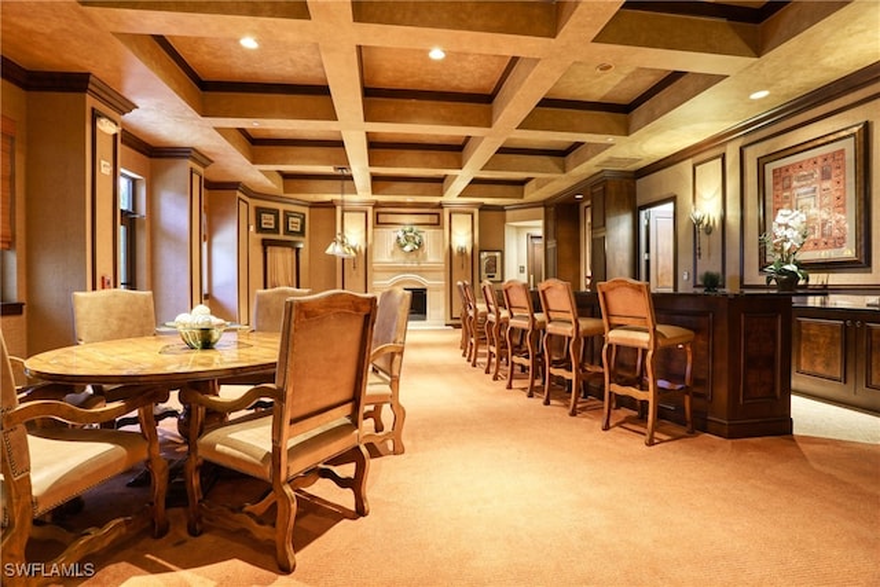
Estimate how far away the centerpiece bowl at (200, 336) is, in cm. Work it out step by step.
Edges: (176, 329), (225, 328)
Physical size ≈ 24.0 cm
Apparent size = sqrt((225 - 176)^2 + (329 - 328)^2) = 49 px
Focal length ≈ 450 px
Distance = focal length * physical size / apparent size = 450 * 24.0 / 49 = 220.4 cm
